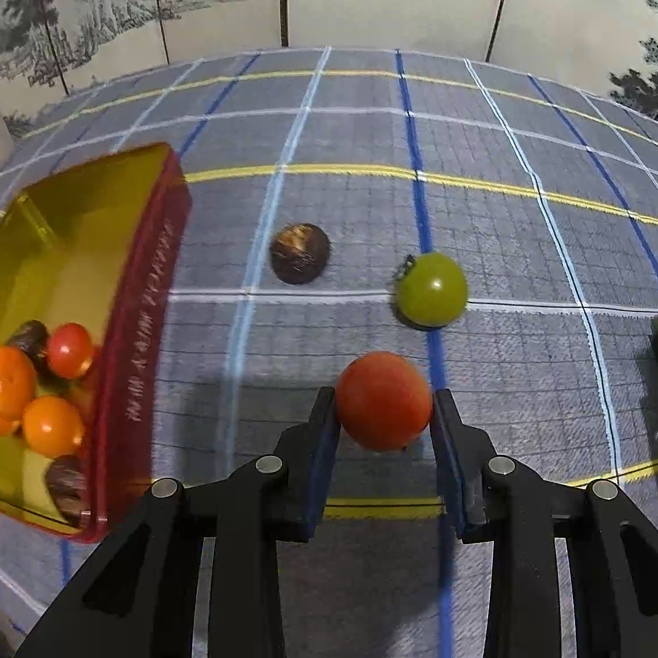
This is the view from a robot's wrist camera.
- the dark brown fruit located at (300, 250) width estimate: 3 centimetres
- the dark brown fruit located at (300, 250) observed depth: 18 centimetres
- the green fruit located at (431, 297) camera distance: 16 centimetres
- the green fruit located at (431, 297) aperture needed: 3 centimetres
